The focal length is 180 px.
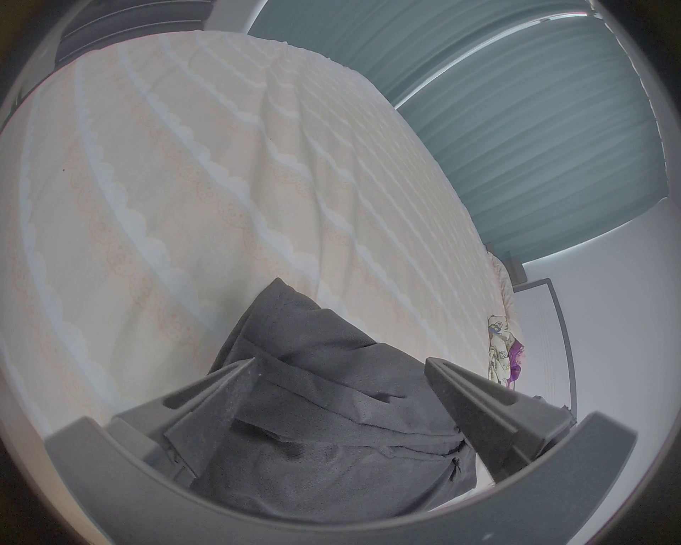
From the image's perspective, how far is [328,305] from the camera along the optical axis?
157 mm

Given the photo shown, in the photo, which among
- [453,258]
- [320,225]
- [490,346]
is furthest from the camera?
[490,346]

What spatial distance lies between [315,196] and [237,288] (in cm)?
11.9

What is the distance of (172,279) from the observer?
3.50 inches

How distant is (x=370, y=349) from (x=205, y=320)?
132 mm

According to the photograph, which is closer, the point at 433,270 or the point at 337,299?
the point at 337,299

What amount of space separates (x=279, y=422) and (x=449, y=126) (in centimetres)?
163.9

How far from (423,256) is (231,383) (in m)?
0.33

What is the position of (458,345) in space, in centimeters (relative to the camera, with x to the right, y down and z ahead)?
(24.7, 15.1, 32.7)

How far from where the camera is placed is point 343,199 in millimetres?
214

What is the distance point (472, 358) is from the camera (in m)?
0.37

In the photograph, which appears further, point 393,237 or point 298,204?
point 393,237

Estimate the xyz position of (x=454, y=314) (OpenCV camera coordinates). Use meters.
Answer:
(0.242, 0.088, 0.347)

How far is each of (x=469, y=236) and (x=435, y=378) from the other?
3.130 ft

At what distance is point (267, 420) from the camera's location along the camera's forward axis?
8.8 centimetres

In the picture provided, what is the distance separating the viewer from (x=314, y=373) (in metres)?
0.12

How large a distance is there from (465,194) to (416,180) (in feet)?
3.93

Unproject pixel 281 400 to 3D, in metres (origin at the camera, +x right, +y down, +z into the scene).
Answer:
(-0.037, 0.081, 0.100)

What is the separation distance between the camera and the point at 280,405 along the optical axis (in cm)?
9.8

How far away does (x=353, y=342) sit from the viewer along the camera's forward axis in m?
0.15

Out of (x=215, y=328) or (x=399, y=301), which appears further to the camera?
(x=399, y=301)

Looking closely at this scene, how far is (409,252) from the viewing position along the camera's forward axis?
0.28m

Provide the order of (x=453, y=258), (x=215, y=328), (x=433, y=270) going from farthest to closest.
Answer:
(x=453, y=258) > (x=433, y=270) > (x=215, y=328)
